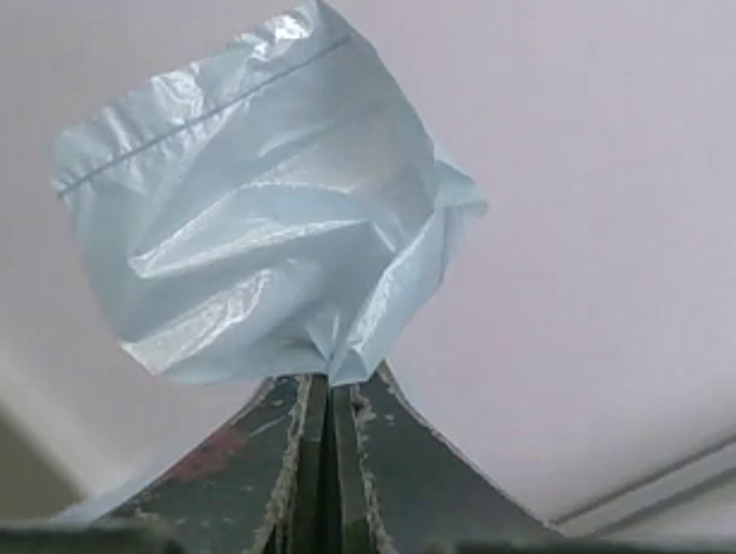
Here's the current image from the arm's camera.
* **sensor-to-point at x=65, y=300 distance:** 76.4 centimeters
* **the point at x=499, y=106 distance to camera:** 59.0 centimeters
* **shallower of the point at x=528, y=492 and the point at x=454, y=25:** The point at x=454, y=25
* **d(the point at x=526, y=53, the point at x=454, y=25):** 4.8 centimeters
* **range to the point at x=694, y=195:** 58.2 centimeters
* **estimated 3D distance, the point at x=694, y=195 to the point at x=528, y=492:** 26.9 centimeters
